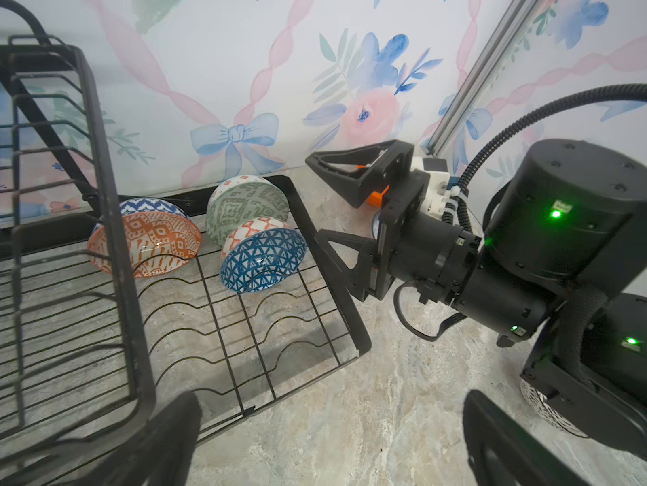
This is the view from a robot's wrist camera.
what is distance of the point at [634, 226] to the camera
[A] 540 mm [B] 1134 mm [C] 123 mm [D] 257 mm
C
I want to know how far the point at [45, 327] is from the point at [634, 226].
[A] 800 mm [B] 509 mm
B
need distance the point at [537, 284] to the point at [46, 426]
[A] 2009 mm [B] 470 mm [C] 972 mm [D] 4154 mm
B
Can you see whether the point at [489, 461] or the point at [46, 426] is farther from the camera?
[A] the point at [489, 461] [B] the point at [46, 426]
B
